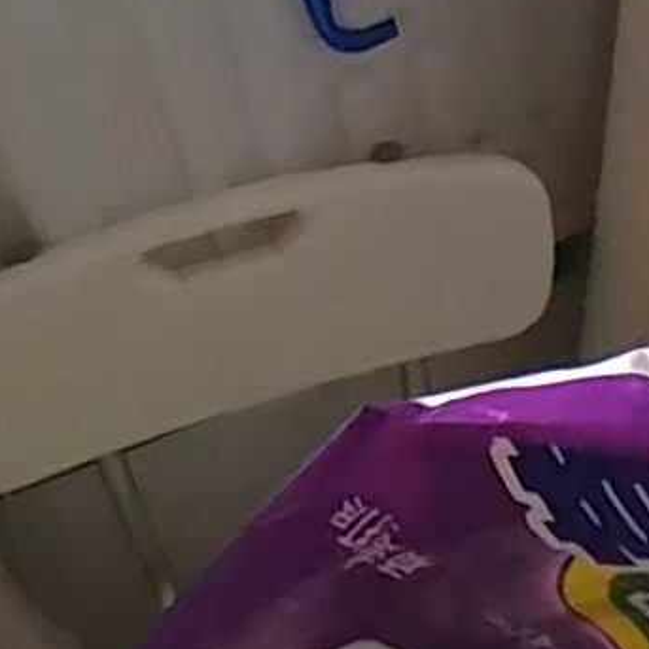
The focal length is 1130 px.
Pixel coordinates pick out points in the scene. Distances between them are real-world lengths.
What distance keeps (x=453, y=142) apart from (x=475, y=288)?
0.098 metres

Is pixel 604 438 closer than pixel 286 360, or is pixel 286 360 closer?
pixel 604 438

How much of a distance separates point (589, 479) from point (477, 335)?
0.375 m

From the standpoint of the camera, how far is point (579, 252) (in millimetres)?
876

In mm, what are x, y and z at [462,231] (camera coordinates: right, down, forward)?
(91, -61, 736)

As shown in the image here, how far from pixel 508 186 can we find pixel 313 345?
166mm

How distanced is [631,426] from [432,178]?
0.392 meters

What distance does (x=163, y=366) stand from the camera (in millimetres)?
736

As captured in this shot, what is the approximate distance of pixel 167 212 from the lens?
0.705 meters

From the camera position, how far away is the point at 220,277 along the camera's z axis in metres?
0.727

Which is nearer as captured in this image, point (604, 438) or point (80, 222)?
point (604, 438)

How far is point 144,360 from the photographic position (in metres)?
0.731

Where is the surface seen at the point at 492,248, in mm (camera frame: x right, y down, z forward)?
(111, -50, 741)

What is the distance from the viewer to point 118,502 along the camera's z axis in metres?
0.848

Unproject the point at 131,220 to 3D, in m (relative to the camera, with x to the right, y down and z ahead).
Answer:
(-0.115, -0.062, 0.699)

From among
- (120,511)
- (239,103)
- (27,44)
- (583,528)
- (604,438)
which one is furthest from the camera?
(120,511)

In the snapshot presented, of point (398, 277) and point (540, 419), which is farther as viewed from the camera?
point (398, 277)

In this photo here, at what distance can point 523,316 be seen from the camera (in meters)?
0.763

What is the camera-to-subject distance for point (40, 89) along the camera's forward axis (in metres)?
0.630

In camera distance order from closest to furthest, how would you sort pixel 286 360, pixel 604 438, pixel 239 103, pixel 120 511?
pixel 604 438
pixel 239 103
pixel 286 360
pixel 120 511

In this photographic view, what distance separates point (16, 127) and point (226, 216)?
0.135m

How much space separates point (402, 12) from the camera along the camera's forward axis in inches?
26.87

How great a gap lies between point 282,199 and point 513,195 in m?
0.148
